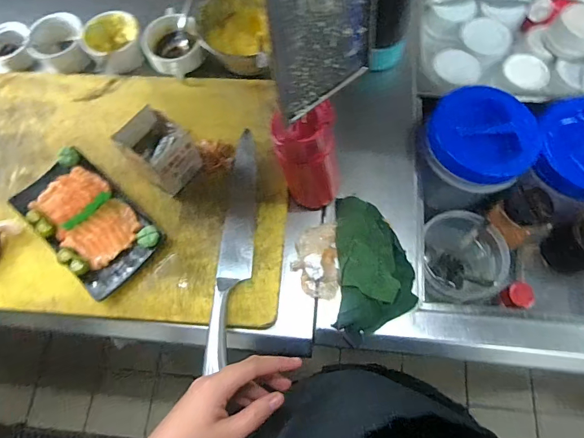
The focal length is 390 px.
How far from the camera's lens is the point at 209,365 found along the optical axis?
482 millimetres

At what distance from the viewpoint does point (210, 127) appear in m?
0.641

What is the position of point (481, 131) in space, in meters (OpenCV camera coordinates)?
(0.289, -0.134, 0.600)

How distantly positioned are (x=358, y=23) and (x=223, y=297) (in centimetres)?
35.8

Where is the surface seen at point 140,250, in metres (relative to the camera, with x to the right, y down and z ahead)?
(-0.209, 0.044, 0.542)

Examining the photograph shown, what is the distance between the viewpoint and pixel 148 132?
0.546 metres

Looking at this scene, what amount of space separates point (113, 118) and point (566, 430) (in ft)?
4.799

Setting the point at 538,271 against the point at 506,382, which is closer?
the point at 538,271

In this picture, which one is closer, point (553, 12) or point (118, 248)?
point (118, 248)

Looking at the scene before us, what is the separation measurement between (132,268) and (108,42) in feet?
1.408

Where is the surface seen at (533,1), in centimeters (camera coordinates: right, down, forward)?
(45.1, -40.6, 73.4)

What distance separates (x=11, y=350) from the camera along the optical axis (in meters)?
1.400

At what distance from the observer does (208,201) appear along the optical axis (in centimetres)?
57.8

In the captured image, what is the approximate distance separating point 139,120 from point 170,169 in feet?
0.274

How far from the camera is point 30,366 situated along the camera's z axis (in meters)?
1.391

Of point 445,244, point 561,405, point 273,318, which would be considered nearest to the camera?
point 273,318

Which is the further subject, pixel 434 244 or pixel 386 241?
pixel 434 244

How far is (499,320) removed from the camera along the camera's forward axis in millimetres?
518

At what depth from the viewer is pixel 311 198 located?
1.876ft

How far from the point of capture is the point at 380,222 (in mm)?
552

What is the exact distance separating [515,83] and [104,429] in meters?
1.546

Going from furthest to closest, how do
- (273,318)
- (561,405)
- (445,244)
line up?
(561,405)
(445,244)
(273,318)

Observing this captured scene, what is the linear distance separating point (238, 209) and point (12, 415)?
1.377 metres
